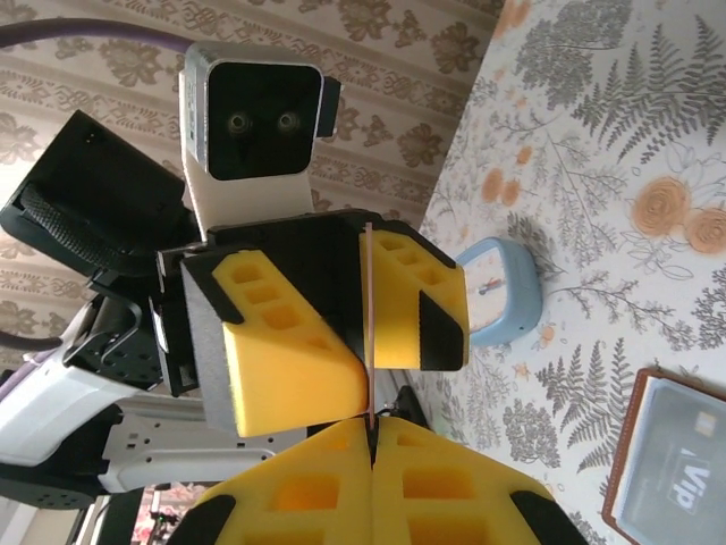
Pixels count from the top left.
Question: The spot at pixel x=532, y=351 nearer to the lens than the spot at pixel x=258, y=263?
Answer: No

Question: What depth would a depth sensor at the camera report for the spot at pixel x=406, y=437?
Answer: 8.1 cm

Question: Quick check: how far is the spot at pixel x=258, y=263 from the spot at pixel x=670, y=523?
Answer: 26.5 cm

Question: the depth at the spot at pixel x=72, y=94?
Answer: 55.7 cm

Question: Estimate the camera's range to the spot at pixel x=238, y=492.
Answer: 6.3 cm

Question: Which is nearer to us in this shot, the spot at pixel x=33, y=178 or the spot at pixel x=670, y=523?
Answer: The spot at pixel x=33, y=178

